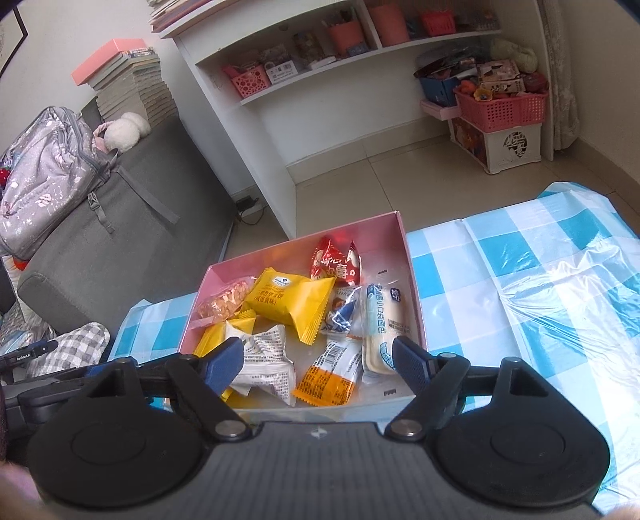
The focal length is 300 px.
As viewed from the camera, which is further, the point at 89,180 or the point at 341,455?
the point at 89,180

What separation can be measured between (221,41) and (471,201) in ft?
2.649

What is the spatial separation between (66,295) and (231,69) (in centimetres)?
77.1

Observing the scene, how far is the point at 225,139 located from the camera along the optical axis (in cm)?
102.9

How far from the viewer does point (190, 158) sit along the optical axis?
0.919 m

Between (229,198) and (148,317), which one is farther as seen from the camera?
(229,198)

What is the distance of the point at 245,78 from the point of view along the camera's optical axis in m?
0.774

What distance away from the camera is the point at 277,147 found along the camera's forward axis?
112.6 centimetres

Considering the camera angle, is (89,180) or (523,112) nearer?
(89,180)

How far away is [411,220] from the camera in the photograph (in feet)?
2.739

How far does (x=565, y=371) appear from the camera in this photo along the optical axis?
0.166 meters

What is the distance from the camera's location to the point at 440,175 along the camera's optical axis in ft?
3.018

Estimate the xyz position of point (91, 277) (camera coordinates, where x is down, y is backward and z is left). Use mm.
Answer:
(9, -461, 445)

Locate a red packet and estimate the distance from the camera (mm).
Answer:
[336, 262], 302 mm

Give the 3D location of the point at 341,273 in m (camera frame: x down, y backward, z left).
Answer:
(0.001, -0.295, -0.023)

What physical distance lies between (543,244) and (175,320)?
0.486m

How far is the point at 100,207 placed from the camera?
0.493 m

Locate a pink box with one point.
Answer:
(410, 283)

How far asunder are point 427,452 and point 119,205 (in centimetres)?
73.2

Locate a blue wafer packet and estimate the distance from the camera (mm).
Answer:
(344, 314), 272 mm

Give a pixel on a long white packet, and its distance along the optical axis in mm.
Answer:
(382, 320), 240 mm
